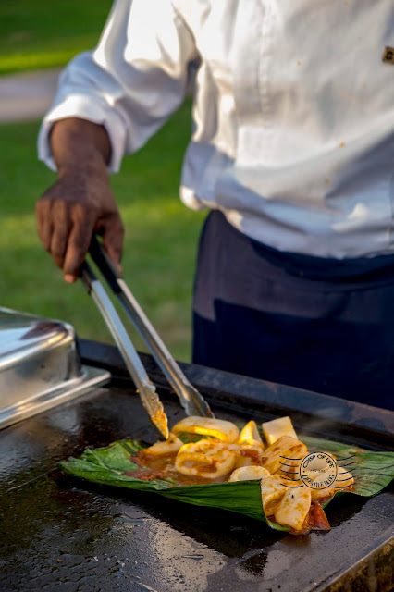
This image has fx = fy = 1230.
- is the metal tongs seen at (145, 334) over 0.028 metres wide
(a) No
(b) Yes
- (b) Yes
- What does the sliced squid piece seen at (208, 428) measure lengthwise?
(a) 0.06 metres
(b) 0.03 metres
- (a) 0.06 metres
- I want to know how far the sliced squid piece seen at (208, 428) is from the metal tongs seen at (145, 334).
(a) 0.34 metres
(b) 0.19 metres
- (b) 0.19 metres
